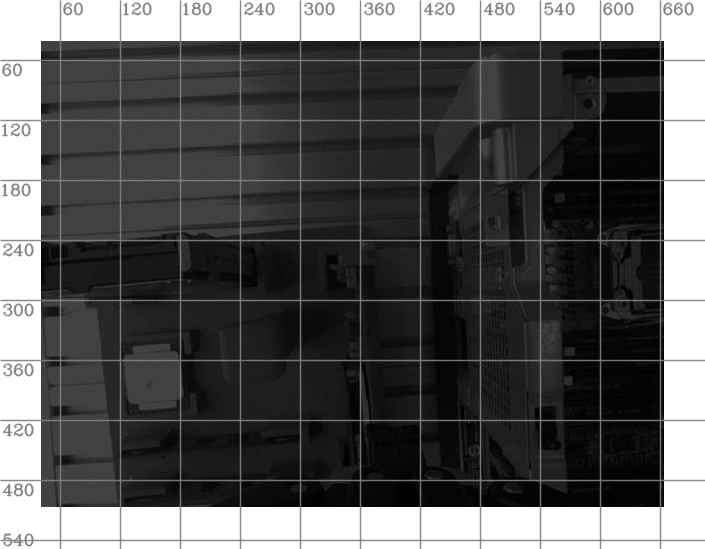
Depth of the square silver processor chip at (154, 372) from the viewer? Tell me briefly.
Around 0.351 m.

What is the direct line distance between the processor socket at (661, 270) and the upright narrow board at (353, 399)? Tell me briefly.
Approximately 0.258 m.

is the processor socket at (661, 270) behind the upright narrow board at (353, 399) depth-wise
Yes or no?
Yes.

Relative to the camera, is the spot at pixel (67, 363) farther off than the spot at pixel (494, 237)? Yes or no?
Yes.

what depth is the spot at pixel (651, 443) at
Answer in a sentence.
It's roughly 0.344 m from the lens.

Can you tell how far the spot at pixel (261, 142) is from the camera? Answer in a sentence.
The camera is 0.374 m from the spot at pixel (261, 142).

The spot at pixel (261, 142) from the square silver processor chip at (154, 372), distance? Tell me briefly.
approx 0.195 m

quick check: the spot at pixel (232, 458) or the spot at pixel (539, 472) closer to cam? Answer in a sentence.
The spot at pixel (539, 472) is closest.

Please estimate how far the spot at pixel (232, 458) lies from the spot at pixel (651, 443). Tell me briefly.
Somewhere around 0.331 m.

